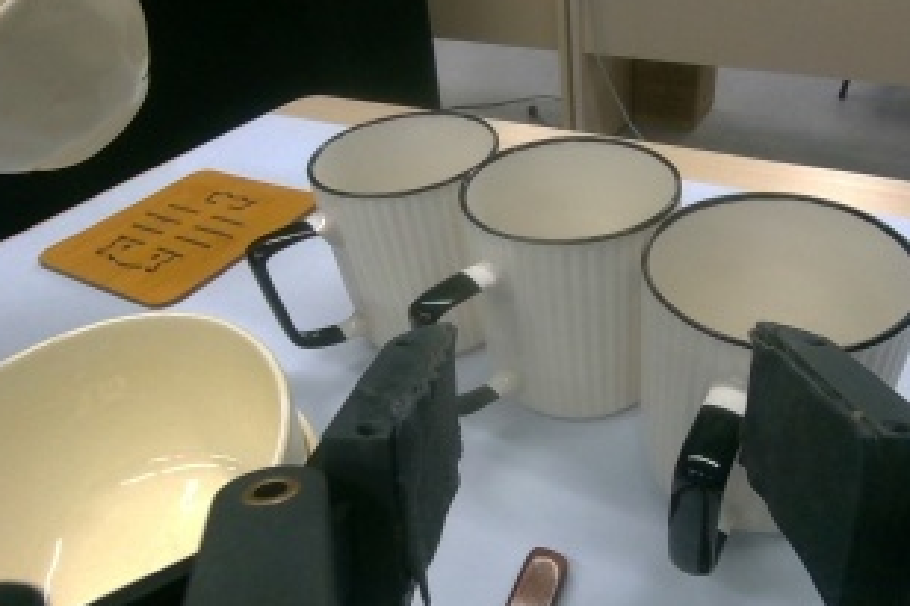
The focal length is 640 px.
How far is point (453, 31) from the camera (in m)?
1.936
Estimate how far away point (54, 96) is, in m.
0.231
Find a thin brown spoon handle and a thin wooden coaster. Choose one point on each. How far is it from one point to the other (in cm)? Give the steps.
Thin brown spoon handle: pixel (545, 572), depth ≈ 22.3 cm
Thin wooden coaster: pixel (152, 252), depth ≈ 42.3 cm
Offset in the image plane ≈ 29.4 cm
Depth offset = 42.3 - 22.3 = 20.0 cm
Total distance = √(offset in the image plane² + depth offset²) = √(29.4² + 20.0²) = 35.6 cm
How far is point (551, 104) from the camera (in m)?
2.365
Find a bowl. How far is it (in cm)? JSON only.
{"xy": [87, 441], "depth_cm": 21.1}
